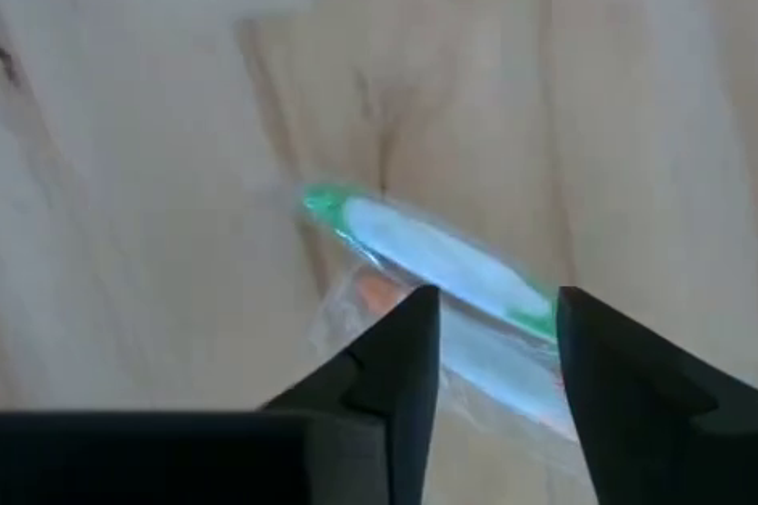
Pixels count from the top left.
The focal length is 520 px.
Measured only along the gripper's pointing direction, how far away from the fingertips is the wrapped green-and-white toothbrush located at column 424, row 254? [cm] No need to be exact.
3 cm
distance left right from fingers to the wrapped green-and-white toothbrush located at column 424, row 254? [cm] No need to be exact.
2 cm to the left
